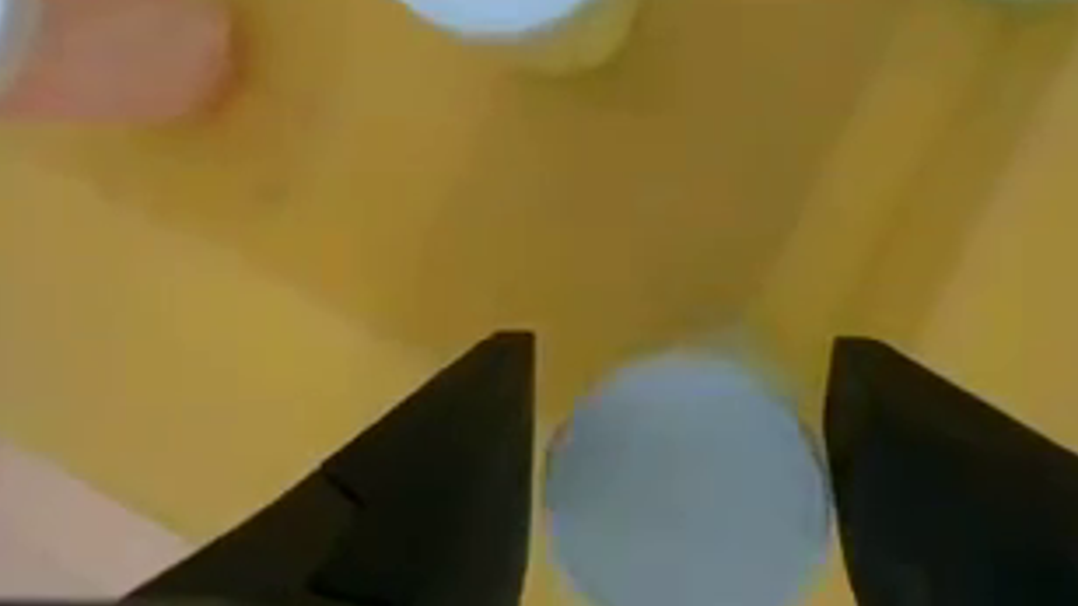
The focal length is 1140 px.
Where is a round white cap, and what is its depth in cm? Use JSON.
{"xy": [687, 488], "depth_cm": 10.0}
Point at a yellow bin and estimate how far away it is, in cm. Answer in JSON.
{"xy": [873, 155], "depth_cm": 16.1}
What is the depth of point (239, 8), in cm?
17.0
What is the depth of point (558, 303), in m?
0.166
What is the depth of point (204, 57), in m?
0.159
